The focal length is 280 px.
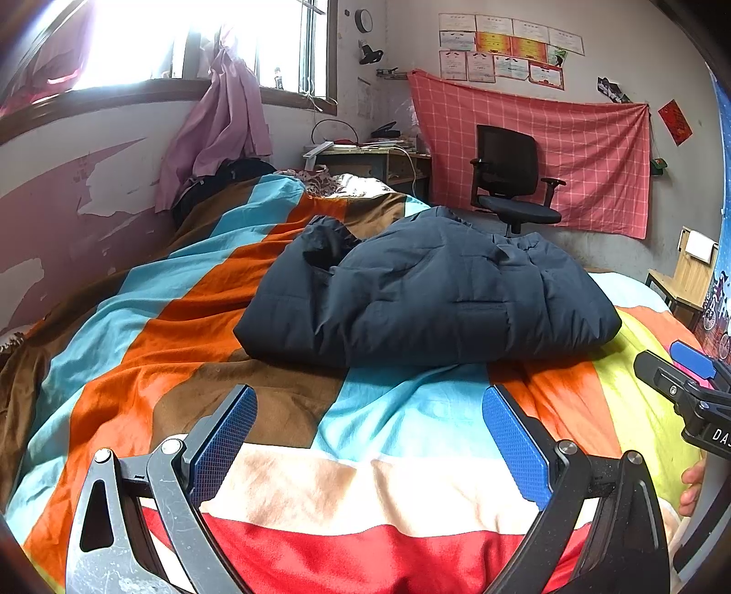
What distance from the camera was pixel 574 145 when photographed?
4.387 ft

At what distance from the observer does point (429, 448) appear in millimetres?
245

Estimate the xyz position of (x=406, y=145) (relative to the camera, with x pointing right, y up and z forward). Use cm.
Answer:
(26.0, 105.0, 159.3)

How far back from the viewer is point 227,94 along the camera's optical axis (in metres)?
0.576

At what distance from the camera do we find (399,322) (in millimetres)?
296

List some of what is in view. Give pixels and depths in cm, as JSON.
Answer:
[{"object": "bed", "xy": [182, 320], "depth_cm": 35.2}]

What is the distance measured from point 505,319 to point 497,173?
167.8 cm

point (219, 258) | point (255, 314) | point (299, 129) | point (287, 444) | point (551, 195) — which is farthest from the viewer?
point (551, 195)

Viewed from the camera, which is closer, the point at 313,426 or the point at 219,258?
the point at 313,426

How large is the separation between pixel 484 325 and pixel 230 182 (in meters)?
0.781

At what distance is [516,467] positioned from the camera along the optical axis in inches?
2.95

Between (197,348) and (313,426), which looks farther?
(197,348)

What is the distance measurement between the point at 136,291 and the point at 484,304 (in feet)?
1.678

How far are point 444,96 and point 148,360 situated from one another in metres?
2.172

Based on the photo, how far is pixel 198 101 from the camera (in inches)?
21.76

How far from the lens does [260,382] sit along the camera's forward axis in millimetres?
299

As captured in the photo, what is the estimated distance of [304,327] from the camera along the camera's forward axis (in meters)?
0.300

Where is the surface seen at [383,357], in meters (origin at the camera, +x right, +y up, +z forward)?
(0.018, -0.055, 0.302)
